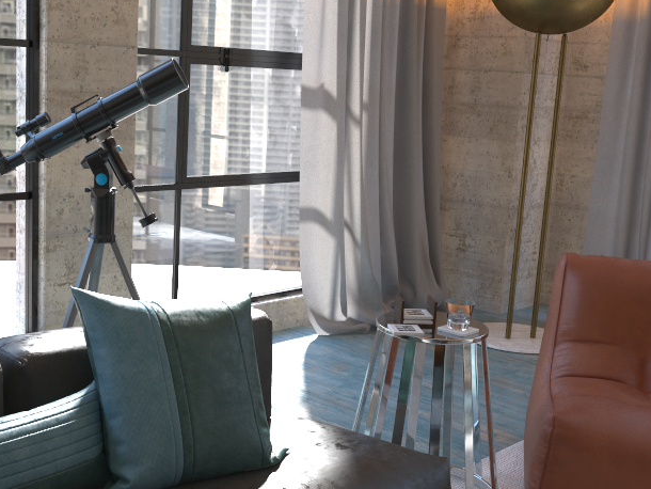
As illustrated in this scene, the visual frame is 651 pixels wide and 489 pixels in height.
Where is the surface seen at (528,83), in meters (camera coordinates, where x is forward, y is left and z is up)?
(5.61, -1.19, 0.94)

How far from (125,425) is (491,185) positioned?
3.93 metres

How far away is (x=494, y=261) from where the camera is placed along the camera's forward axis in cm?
579

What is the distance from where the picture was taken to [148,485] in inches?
85.3

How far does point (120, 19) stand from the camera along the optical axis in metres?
4.04

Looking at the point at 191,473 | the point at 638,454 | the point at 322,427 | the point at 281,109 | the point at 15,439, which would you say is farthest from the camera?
the point at 281,109

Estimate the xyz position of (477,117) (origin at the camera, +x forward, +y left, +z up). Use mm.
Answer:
(5780, -919, 765)

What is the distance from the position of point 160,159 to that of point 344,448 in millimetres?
2243

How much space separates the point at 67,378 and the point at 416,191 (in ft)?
10.7

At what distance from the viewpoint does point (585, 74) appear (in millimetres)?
5850

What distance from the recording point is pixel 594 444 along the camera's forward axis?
2.98m

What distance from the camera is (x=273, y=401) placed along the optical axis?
158 inches

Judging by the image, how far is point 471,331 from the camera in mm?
2956

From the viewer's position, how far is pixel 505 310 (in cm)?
585

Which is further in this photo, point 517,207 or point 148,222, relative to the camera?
point 517,207

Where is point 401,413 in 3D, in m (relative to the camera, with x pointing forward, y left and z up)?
(2.92, -0.23, -0.52)

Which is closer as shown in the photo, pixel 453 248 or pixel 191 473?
pixel 191 473

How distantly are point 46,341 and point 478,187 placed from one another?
12.7 feet

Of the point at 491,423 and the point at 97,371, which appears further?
the point at 491,423

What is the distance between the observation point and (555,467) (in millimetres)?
3020

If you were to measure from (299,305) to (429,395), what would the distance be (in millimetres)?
1205

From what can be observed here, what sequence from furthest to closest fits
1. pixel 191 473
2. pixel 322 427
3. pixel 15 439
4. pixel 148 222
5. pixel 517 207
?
pixel 517 207 > pixel 148 222 > pixel 322 427 > pixel 191 473 > pixel 15 439

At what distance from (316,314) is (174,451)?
9.54 ft
